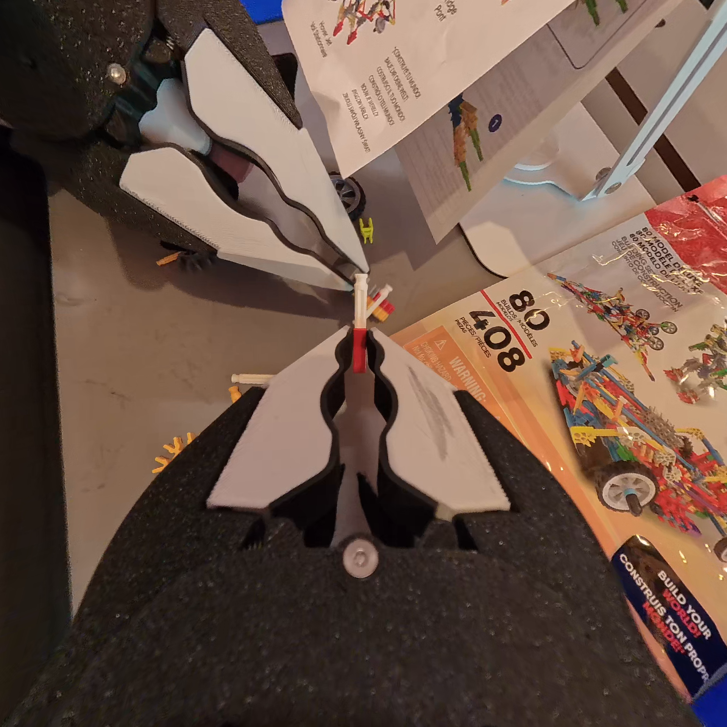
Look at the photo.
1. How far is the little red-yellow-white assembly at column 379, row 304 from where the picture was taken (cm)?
20.4
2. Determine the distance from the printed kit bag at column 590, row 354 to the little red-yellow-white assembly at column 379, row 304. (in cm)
15.1
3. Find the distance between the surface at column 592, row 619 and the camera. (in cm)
4.8
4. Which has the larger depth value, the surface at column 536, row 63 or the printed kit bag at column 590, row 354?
printed kit bag at column 590, row 354
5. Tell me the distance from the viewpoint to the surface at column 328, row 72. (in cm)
12.5
